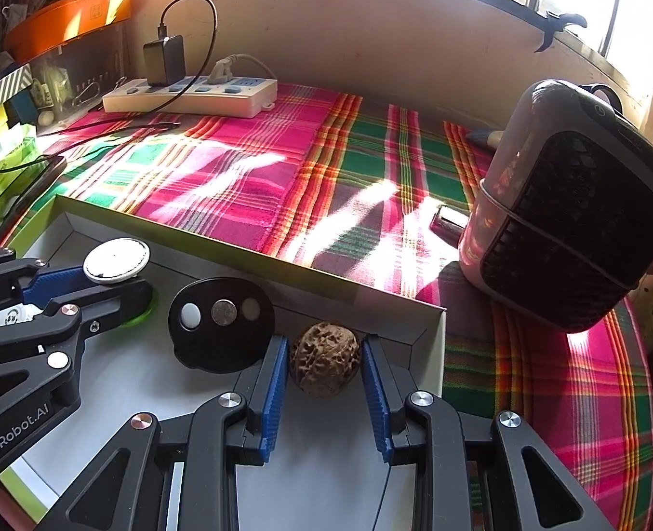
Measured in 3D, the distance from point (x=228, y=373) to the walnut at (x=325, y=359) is 1.8 inches.
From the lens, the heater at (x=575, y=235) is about 4.1 inches away.
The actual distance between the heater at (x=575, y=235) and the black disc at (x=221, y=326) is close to 6.5 inches.
